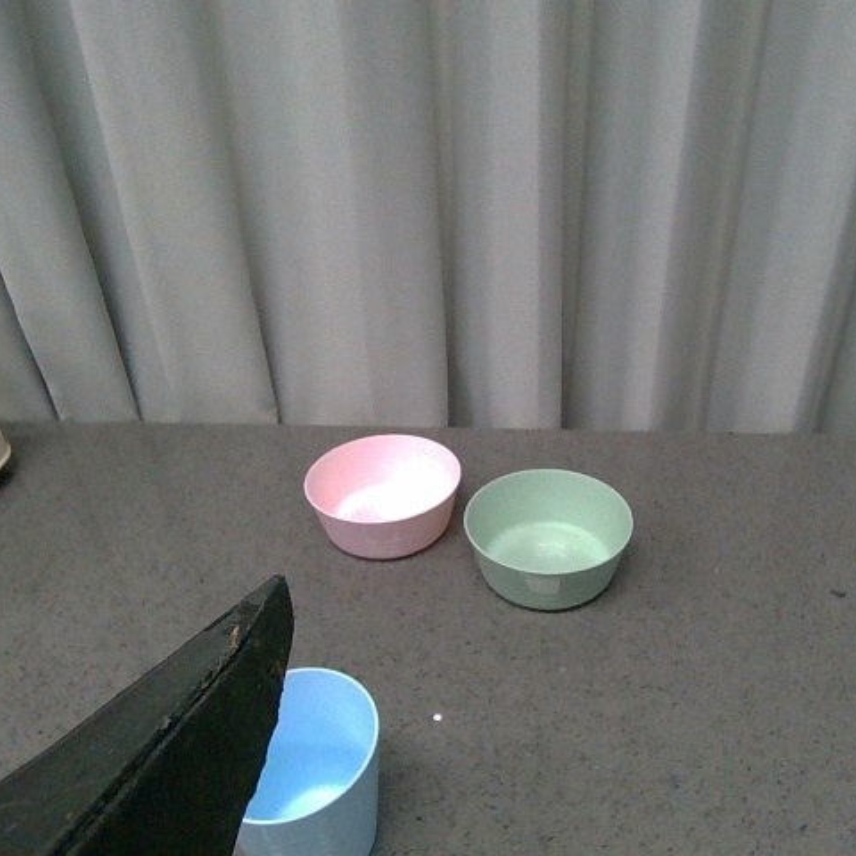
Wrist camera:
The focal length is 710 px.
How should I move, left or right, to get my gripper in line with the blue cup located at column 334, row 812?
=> It's left for the blue cup located at column 334, row 812.
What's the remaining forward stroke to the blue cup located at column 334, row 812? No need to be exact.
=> About 103 mm along the axis.
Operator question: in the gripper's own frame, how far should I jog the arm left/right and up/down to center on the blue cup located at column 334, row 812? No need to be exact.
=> The gripper should go 83 mm left and 218 mm down.
